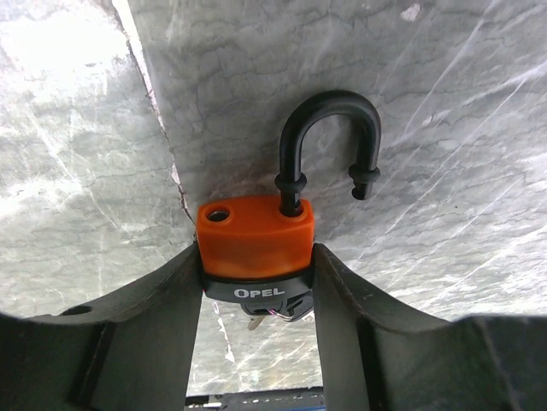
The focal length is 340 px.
Q1. What is the depth value of the orange padlock at 254,234?
A1. 114 millimeters.

Q2. what is distance of the surface at 104,164 to the camera
A2. 111 millimeters.

Q3. What's the camera depth reading for the shackle at 293,144?
A3. 99 millimeters.

Q4. Is the surface at 168,50 nearer than 56 millimeters to the camera or not?
A4. No.

Q5. How far is the shackle at 293,144 located from the orange padlock at 254,234?
A5. 34 millimeters.

Q6. Would the surface at 263,104 be farther from the viewpoint than the surface at 451,173?
A6. No.

